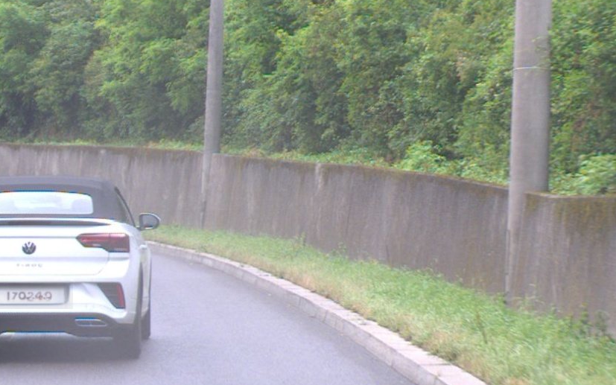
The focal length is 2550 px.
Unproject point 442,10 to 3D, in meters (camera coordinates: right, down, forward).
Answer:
(2.21, -2.97, 42.09)

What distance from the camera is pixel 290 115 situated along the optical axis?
57559mm

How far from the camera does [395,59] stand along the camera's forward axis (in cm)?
4214

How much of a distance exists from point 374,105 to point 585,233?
23242mm

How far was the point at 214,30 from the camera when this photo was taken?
6597 cm

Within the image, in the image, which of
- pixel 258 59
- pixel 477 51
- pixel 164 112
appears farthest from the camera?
pixel 164 112

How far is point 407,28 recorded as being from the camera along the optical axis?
41.0m

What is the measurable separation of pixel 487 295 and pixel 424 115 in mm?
14591

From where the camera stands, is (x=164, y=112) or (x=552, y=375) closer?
(x=552, y=375)

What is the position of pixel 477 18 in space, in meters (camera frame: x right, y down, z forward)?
(2.45, -2.50, 37.04)

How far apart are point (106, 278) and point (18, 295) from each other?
697 millimetres

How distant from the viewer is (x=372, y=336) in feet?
78.5

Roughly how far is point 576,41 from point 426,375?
5.99 meters

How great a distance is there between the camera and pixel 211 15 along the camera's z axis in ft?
218

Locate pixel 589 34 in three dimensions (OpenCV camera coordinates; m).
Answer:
(2.69, -1.50, 24.43)

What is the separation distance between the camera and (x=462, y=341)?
19820 millimetres

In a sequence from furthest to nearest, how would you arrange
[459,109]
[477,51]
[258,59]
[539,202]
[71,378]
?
[258,59] → [459,109] → [477,51] → [539,202] → [71,378]

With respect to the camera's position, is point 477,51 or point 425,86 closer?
point 477,51

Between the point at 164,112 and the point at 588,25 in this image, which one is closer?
the point at 588,25

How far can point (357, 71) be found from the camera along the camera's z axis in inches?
1866

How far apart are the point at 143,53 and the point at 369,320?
49676 millimetres

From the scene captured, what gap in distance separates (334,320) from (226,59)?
118ft

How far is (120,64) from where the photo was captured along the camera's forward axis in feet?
257
